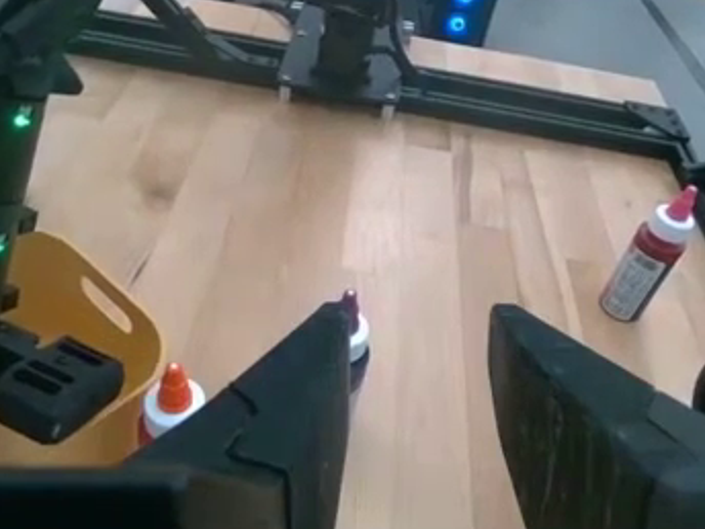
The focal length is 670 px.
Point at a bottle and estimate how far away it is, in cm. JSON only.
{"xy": [665, 232], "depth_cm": 47.3}
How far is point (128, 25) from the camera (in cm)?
71.7
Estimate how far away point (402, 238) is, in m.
0.554
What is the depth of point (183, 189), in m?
0.556
